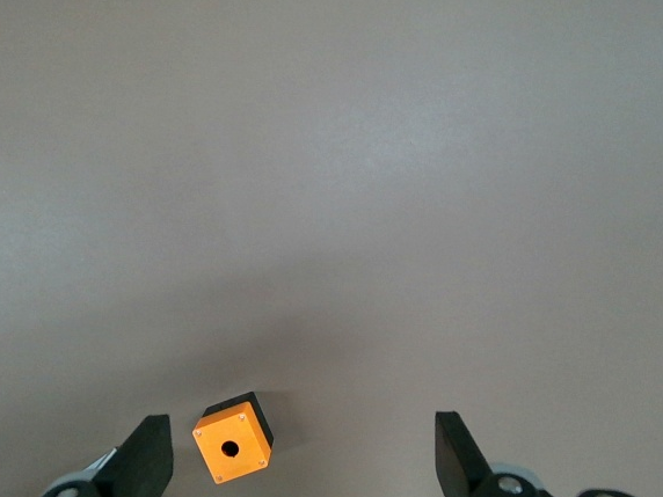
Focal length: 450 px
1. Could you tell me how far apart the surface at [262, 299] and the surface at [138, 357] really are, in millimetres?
190 mm
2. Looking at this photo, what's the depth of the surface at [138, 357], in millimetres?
608 mm
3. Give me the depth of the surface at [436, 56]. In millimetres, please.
557 mm
